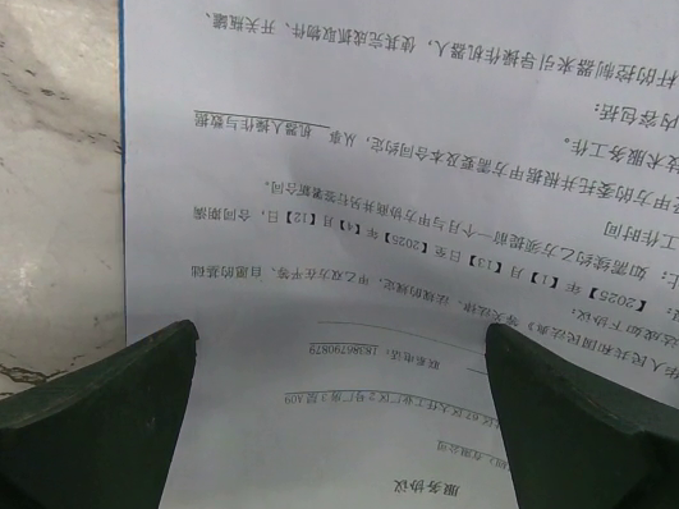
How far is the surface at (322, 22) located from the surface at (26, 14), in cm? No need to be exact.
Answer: 7 cm
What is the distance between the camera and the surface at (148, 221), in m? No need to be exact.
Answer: 0.15 m
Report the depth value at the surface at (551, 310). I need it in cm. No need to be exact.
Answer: 14 cm
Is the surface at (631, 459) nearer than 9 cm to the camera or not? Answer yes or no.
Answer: yes
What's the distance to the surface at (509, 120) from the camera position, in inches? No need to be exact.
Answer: 5 in
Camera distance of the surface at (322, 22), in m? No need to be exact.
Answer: 0.14 m
